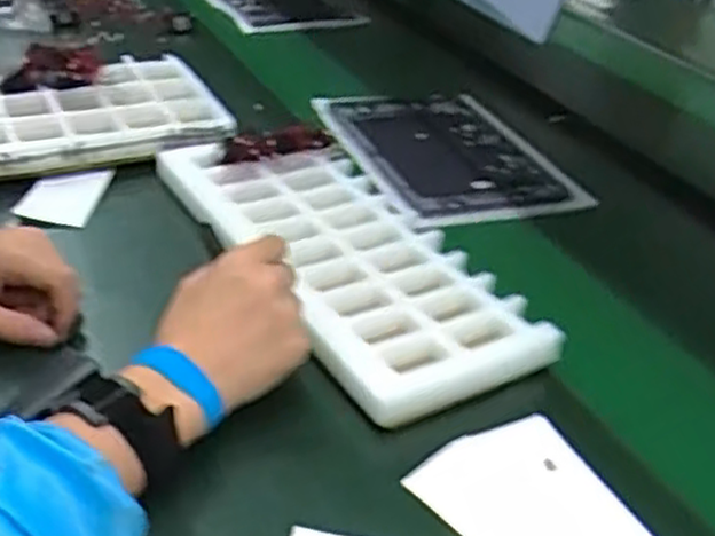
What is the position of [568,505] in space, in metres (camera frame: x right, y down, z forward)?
(0.123, 0.138, 0.506)

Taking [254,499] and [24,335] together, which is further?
[24,335]

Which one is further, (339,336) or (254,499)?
(339,336)

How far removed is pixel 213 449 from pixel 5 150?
386mm

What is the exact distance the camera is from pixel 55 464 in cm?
42.1

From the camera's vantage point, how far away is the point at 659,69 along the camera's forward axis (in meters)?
1.742

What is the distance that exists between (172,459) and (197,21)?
2.547ft

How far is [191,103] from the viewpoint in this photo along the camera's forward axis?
86.2cm

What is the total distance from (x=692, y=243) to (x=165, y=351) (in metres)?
0.498

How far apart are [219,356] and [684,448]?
1.154ft

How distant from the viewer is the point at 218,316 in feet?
1.696

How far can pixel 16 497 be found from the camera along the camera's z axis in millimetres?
408

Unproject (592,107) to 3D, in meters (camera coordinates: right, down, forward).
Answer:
(0.487, -0.333, 1.799)

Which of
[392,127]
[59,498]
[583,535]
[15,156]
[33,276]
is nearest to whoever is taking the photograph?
[59,498]

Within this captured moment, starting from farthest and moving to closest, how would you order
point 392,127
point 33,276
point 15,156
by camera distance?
point 392,127 > point 15,156 > point 33,276

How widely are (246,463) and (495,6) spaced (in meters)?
0.990

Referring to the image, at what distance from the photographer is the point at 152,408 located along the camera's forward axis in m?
0.475

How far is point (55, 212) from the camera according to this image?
0.733m

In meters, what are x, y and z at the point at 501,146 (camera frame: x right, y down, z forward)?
(0.155, -0.132, 0.940)

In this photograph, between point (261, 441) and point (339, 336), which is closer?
point (261, 441)

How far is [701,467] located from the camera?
0.633 m

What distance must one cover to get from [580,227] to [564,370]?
0.220m

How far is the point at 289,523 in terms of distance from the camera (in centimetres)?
48.6
